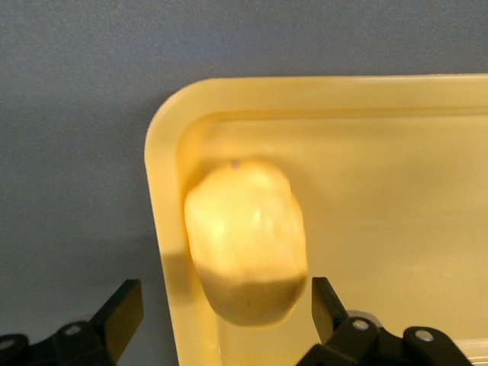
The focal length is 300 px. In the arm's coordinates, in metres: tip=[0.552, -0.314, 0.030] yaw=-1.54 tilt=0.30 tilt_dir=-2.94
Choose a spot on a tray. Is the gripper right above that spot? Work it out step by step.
Tray: at (382, 155)
Spot straight below the gripper: (227, 297)
Gap right in the image ≈ 0.093 m
Gap up in the image ≈ 0.069 m
Image right, in the arm's axes = (cos(yaw), sin(yaw)) = (cos(-1.54), sin(-1.54)) = (0.031, -1.000)
Image up, in the arm's axes = (-sin(yaw), cos(yaw)) = (1.000, 0.031)
Move = gap right · image right + gap up · image up = 0.093 · (0.031, -1.000) + 0.069 · (1.000, 0.031) = (0.072, -0.091) m
Target = tip + move = (0.552, -0.314) + (0.072, -0.091) = (0.624, -0.405) m
Length of the move = √(0.072² + (-0.091)²) = 0.116 m
Lined up (within 0.02 m)? 0.116 ≥ 0.02, so no
